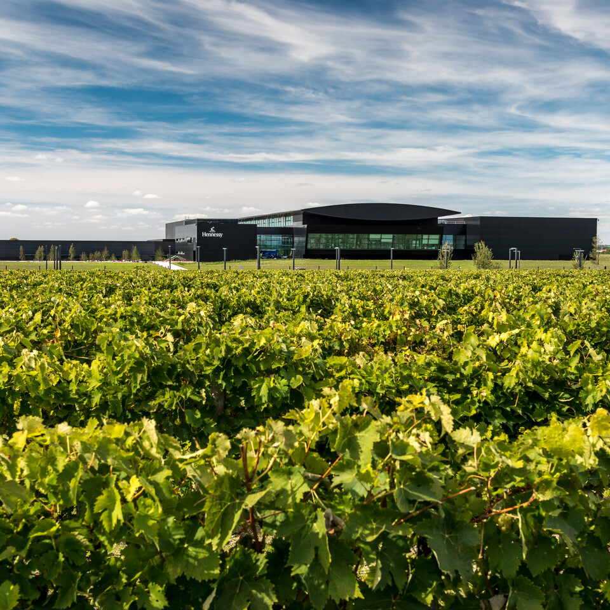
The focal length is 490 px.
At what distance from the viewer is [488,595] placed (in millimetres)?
2314

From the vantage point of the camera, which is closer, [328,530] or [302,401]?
[328,530]

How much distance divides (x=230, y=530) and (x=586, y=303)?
31.6 feet

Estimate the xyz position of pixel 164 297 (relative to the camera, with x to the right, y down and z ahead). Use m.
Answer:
(-3.28, -0.17, 11.46)

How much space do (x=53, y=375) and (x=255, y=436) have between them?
334 centimetres

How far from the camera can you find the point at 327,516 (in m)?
2.09

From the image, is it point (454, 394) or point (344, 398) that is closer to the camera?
point (344, 398)

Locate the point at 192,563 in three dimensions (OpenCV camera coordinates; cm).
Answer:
(-43, 98, 186)

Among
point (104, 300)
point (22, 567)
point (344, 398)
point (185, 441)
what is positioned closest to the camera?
point (22, 567)

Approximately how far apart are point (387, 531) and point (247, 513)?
0.60 meters

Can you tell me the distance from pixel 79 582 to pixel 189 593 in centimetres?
43

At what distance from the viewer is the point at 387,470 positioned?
2.17 metres

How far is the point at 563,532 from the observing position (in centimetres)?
206

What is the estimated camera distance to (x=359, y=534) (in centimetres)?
197

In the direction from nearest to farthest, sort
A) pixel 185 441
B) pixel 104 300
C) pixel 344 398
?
pixel 344 398 < pixel 185 441 < pixel 104 300

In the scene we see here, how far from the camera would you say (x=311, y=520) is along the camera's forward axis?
193 centimetres

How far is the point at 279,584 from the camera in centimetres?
206

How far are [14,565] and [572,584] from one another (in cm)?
238

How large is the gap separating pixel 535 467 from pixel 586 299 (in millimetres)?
9967

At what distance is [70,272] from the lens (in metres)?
23.6

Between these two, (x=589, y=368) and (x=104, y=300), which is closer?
(x=589, y=368)

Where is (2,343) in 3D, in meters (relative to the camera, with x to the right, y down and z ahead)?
(-3.31, 0.42, 5.35)

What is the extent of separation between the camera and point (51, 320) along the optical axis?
7.64 m
